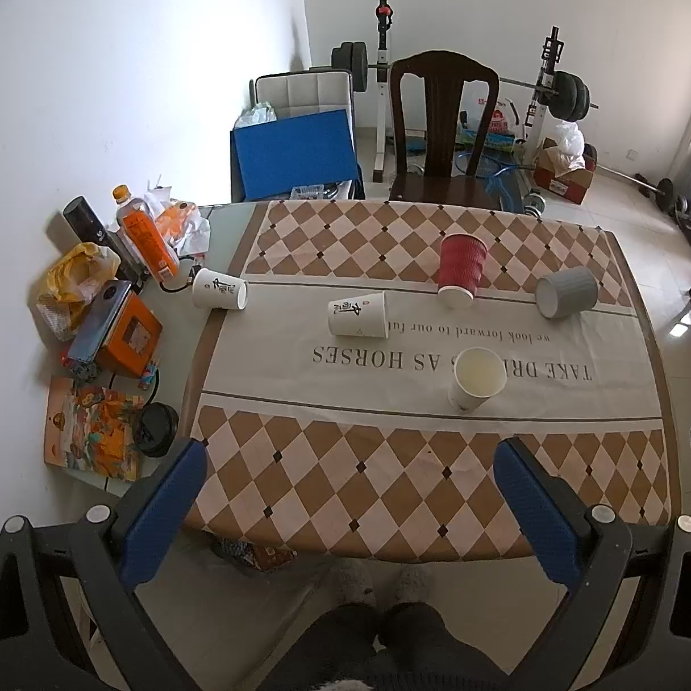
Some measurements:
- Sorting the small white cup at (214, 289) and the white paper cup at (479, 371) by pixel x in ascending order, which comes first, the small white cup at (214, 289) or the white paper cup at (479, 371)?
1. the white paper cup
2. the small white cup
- 2
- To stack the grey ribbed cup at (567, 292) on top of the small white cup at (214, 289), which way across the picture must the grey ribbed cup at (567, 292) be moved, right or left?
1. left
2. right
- 1
